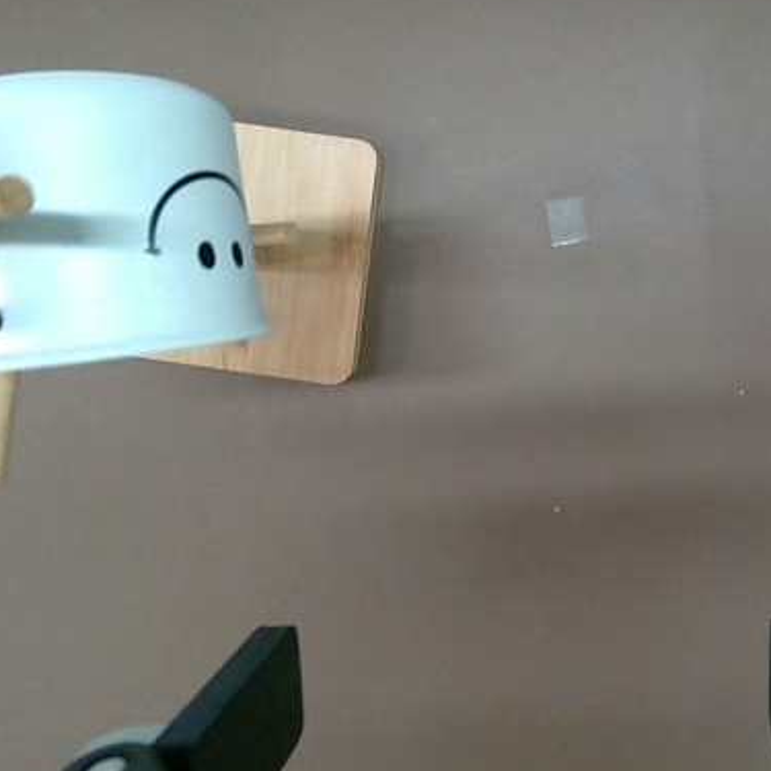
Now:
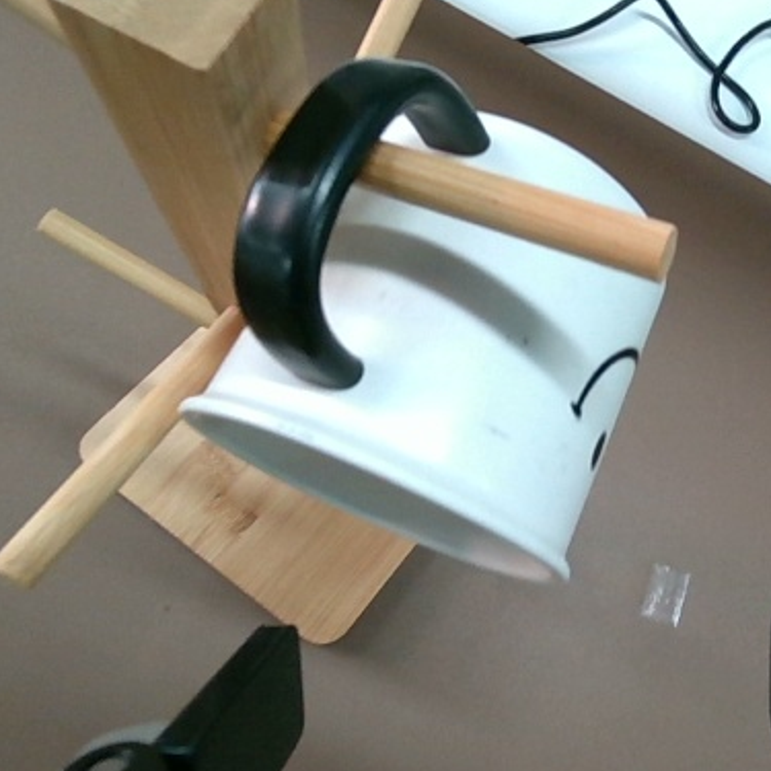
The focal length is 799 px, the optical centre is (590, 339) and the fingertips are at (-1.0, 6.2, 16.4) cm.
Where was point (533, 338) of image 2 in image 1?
[82, 233]
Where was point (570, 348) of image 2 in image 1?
[114, 221]
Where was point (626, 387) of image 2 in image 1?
[199, 201]
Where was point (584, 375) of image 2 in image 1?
[142, 227]
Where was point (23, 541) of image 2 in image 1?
out of view
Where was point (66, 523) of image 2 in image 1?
out of view
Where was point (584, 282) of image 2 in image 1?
[97, 171]
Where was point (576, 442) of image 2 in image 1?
[167, 269]
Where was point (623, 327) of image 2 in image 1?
[157, 174]
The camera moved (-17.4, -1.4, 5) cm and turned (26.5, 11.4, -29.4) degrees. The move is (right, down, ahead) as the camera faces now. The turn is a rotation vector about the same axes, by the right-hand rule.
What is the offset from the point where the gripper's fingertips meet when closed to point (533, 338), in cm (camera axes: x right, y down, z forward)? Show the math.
Match in image 1: (82, 233)
Lens distortion: small
Without the rotation = (82, 233) rotated by (-26.5, -11.4, 29.4) degrees = (-107, 291)
Shift in x = -107 - 533 = -640 px
Pixels from centre = -107 - 590 = -697 px
Depth = (focal length * move right - pixels from centre * move ahead) / shift = (799 * (-17.4) - (-697) * 5) / (-640) = (-13902.6 - (-3485)) / (-640) = -10417.6 / (-640) = 16.3 cm
Right of the camera = (x - centre x) * depth / focal length = (533 - 590) * 16.3 / 799 = -1.2 cm
Down from the camera = (y - centre y) * depth / focal length = (338 - 339) * 16.3 / 799 = 0.0 cm
From the fingertips = (right, down, depth) - fingertips = (-1.2, 0.0, 16.3) - (-1.0, 6.2, 16.4) = (-0.2, -6.2, -0.1) cm
Would closing now pinch that exact spot? no
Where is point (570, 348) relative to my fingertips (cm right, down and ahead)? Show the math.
Match in image 1: (114, 221)
Lens distortion: small
Without the rotation = (114, 221) rotated by (-26.5, -11.4, 29.4) degrees = (-64, 299)
Shift in x = -64 - 570 = -634 px
Pixels from centre = -64 - 590 = -654 px
Depth = (focal length * move right - pixels from centre * move ahead) / shift = (799 * (-17.4) - (-654) * 5) / (-634) = (-13902.6 - (-3270)) / (-634) = -10632.6 / (-634) = 16.8 cm
Right of the camera = (x - centre x) * depth / focal length = (570 - 590) * 16.8 / 799 = -0.4 cm
Down from the camera = (y - centre y) * depth / focal length = (348 - 339) * 16.8 / 799 = 0.2 cm
From the fingertips = (right, down, depth) - fingertips = (-0.4, 0.2, 16.8) - (-1.0, 6.2, 16.4) = (0.6, -6.0, 0.4) cm
Would closing now pinch that exact spot? no
